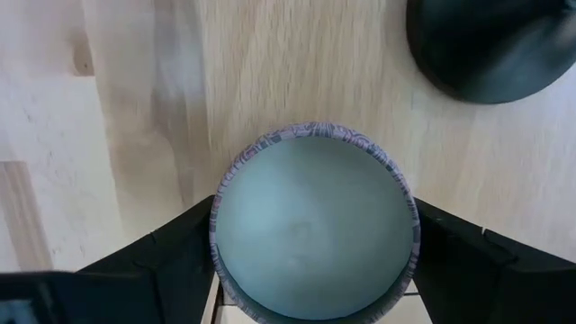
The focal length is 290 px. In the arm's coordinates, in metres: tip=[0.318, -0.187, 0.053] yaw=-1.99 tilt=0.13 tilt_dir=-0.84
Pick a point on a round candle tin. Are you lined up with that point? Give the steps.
Round candle tin: pixel (314, 220)
Where the gripper would land: (315, 211)
Error right in the picture ≈ -0.003 m
Error up in the picture ≈ 0.003 m
Picture right, in the arm's axes = (cos(yaw), sin(yaw)) = (cos(-1.99), sin(-1.99)) = (-0.407, -0.913)
Picture up, in the arm's axes = (-sin(yaw), cos(yaw)) = (0.913, -0.407)
Move = error right × picture right + error up × picture up = -0.003 × (-0.407, -0.913) + 0.003 × (0.913, -0.407) = (0.004, 0.002) m
New position = tip + move = (0.318, -0.187) + (0.004, 0.002) = (0.322, -0.185) m
Length of the move = √(0.004² + 0.002²) = 0.004 m
Lined up (within 0.02 m)? 0.004 < 0.02, so yes
